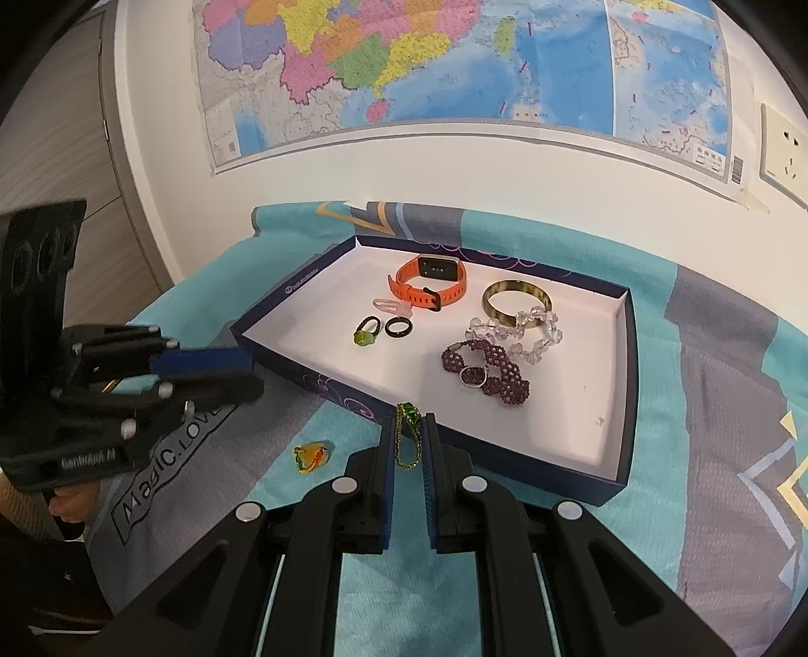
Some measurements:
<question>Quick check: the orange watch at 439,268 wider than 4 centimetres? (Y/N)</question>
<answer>Y</answer>
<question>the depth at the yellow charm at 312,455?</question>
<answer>I'd say 17.1 centimetres.</answer>
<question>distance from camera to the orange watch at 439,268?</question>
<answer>29.1 centimetres, roughly.</answer>
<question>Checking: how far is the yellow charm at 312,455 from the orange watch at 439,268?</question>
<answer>Roughly 20.5 centimetres.</answer>
